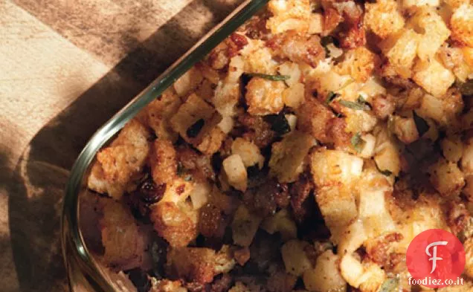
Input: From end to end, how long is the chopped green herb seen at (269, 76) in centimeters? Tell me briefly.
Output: Roughly 1.7 centimetres at its longest.
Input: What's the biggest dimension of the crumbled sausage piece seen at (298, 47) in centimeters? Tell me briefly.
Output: Around 2.2 centimetres long.
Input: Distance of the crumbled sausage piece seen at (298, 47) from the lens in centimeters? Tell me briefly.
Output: I'd estimate 34.3 centimetres.
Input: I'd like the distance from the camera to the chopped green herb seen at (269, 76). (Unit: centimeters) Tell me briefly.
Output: Around 34.2 centimetres.
